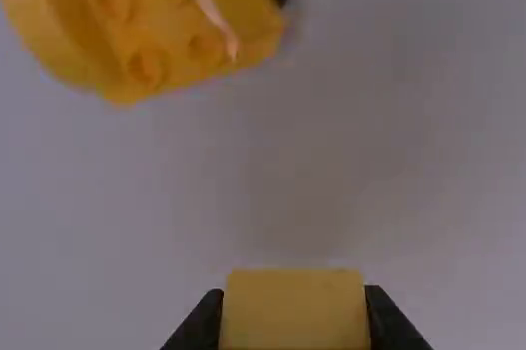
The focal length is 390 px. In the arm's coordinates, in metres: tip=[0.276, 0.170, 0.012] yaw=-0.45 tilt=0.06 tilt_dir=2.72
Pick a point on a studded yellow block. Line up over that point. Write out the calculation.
Studded yellow block: at (134, 12)
Spot straight below the gripper: (299, 310)
Offset right in the picture ≈ -0.038 m
Offset up in the picture ≈ 0.066 m
Picture right, in the arm's axes = (cos(yaw), sin(yaw)) = (cos(-0.45), sin(-0.45)) = (0.900, -0.435)
Picture up, in the arm's axes = (-sin(yaw), cos(yaw)) = (0.435, 0.900)
Move = offset right × picture right + offset up × picture up = -0.038 × (0.900, -0.435) + 0.066 × (0.435, 0.900) = (-0.005, 0.076) m
Goal = tip + move = (0.276, 0.170) + (-0.005, 0.076) = (0.271, 0.246) m
Distance to move = √((-0.005)² + 0.076²) = 0.076 m
Lined up before moving (within 0.02 m)? 0.076 ≥ 0.02, so no
